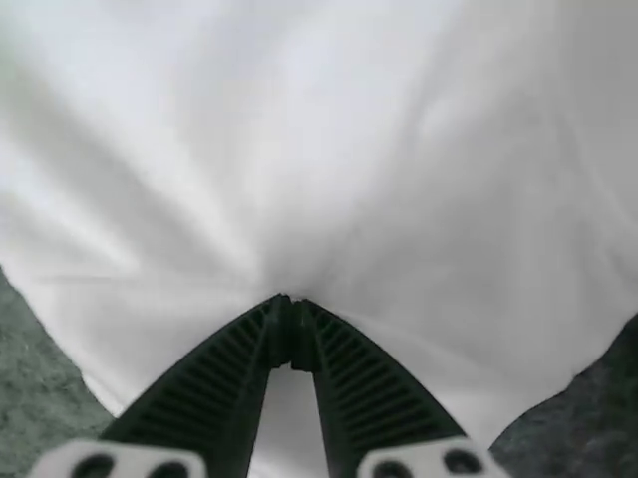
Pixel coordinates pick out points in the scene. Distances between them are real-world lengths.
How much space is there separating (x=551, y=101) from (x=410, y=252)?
0.170 feet

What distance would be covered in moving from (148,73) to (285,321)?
2.79 inches

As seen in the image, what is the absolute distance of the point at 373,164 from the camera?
11.5 cm

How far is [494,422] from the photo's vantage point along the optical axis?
0.126m

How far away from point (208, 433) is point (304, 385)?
46 mm

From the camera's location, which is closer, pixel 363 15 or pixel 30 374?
pixel 363 15

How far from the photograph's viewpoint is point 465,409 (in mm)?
123

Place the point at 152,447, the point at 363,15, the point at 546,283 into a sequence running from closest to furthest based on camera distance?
1. the point at 152,447
2. the point at 363,15
3. the point at 546,283

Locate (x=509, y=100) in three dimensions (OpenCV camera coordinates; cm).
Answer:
(4.4, -3.4, 10.9)

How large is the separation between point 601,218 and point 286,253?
0.085 meters

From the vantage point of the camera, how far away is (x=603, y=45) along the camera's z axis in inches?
4.36

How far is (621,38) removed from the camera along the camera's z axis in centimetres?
11.0

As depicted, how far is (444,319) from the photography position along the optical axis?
0.399 ft

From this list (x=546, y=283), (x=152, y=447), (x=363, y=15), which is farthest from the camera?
(x=546, y=283)

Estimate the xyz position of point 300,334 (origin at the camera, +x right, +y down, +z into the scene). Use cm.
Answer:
(-0.8, 2.5, 12.1)

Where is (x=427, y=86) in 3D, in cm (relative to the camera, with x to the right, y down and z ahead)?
(2.4, -3.7, 10.8)

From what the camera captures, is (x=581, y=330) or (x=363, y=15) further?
(x=581, y=330)

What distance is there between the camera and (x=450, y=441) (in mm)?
79

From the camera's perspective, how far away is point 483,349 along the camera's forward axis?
4.78 inches

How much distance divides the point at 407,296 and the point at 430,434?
4.3cm

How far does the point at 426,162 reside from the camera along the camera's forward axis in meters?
0.113

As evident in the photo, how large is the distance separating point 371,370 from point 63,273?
82 mm

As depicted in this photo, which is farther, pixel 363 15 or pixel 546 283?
pixel 546 283
